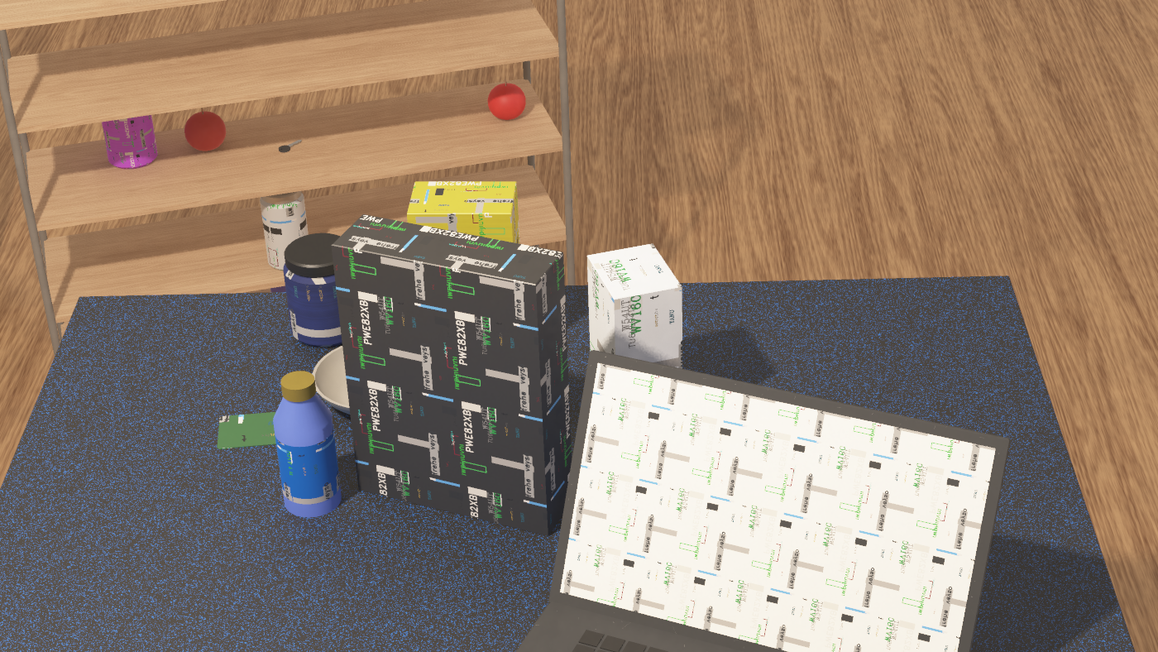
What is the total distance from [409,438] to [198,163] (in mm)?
1528

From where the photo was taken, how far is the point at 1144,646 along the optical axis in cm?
292.6

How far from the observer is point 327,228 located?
10.991 ft

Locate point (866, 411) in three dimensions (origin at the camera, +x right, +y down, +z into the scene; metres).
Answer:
(0.227, 0.068, 1.587)

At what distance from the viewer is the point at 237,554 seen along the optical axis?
5.837ft

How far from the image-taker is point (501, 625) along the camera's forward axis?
5.541 ft

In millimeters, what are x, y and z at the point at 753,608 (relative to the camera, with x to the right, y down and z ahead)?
(142, 229, 1629)

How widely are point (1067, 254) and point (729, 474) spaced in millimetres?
2397

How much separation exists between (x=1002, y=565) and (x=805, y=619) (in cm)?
22.2

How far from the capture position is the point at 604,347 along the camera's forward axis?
188.9 centimetres

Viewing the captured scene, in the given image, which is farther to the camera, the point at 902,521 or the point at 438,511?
the point at 438,511

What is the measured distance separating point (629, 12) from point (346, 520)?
10.624 feet

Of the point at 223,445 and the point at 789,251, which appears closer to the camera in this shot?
the point at 223,445

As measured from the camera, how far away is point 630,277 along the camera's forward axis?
1.850 m

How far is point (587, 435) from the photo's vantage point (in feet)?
5.494

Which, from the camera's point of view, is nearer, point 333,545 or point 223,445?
point 333,545

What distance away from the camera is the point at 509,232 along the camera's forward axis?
194.6 centimetres
